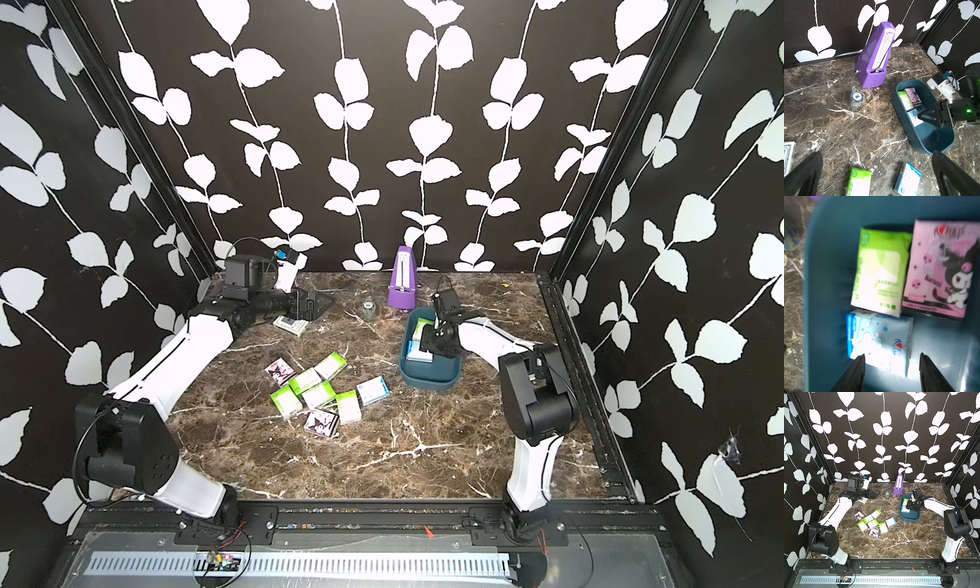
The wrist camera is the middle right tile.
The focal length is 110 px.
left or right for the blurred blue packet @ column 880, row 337 Left for the blurred blue packet @ column 880, row 337.
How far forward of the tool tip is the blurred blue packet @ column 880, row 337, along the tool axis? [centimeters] That'd be 2.0 centimeters.
